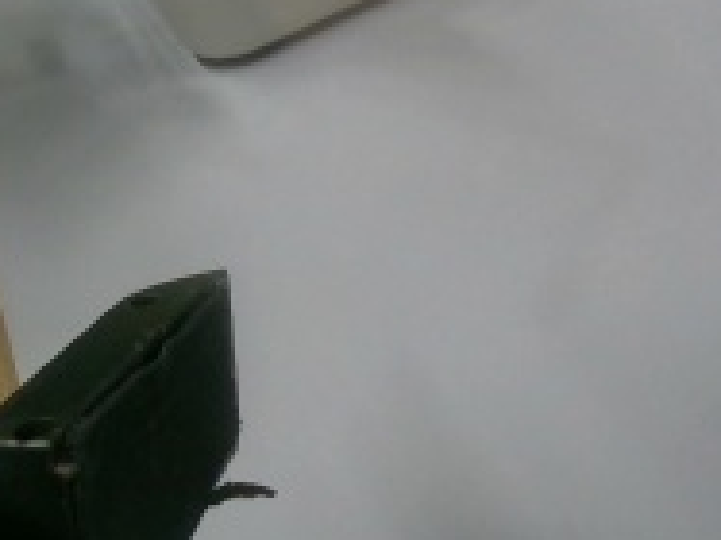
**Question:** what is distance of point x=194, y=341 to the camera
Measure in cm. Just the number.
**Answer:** 9

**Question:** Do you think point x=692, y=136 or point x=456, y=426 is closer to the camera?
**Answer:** point x=456, y=426

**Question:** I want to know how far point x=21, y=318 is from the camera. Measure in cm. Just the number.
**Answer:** 25

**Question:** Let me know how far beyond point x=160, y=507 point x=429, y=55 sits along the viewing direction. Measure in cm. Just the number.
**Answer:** 21

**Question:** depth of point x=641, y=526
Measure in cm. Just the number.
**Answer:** 15

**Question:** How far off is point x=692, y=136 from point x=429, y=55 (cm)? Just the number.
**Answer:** 10

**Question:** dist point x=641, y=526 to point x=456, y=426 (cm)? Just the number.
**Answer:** 5

